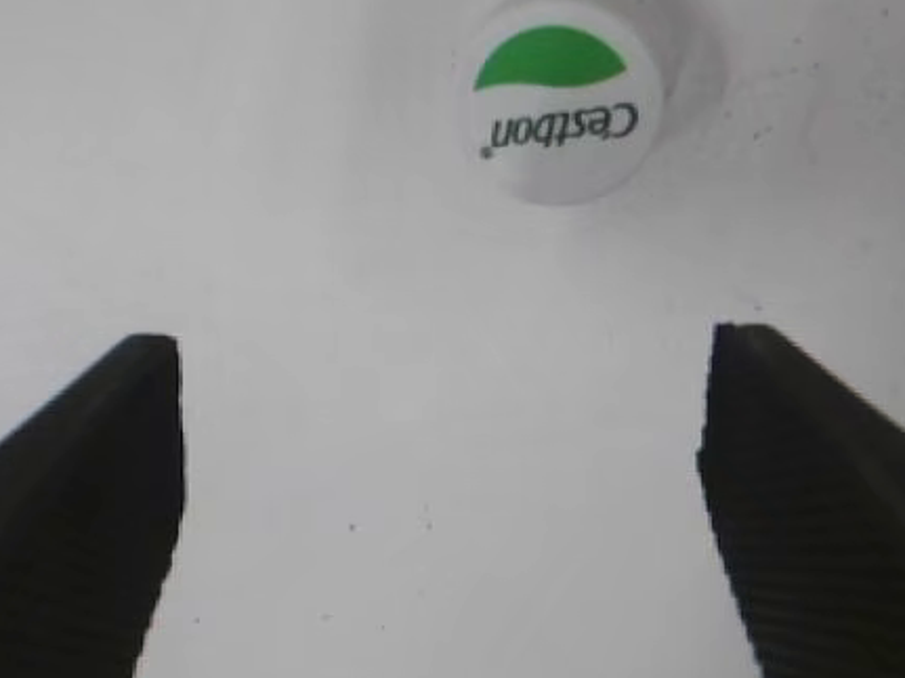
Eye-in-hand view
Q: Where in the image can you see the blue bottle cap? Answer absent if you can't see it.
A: absent
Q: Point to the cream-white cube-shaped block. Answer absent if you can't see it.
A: absent
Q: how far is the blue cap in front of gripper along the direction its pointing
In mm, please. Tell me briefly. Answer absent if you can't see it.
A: absent
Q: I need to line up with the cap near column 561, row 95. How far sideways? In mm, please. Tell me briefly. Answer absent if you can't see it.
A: 17 millimeters to the right.
